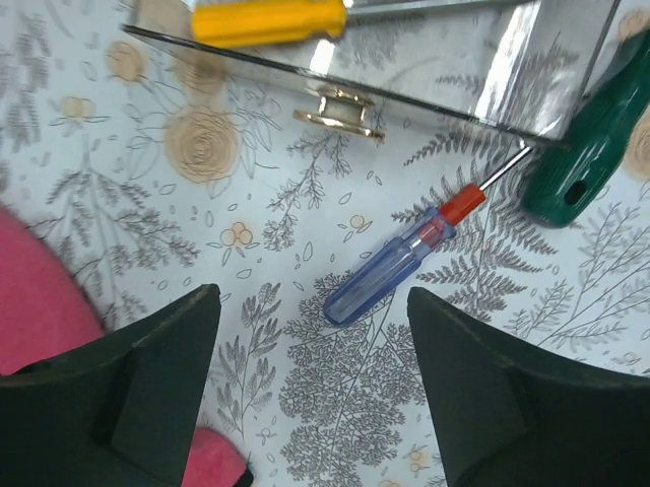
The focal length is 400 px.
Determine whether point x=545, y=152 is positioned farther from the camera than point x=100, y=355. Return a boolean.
True
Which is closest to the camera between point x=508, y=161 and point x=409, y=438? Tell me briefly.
Point x=508, y=161 is closest.
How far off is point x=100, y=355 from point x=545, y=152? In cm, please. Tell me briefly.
It comes to 20.0cm.
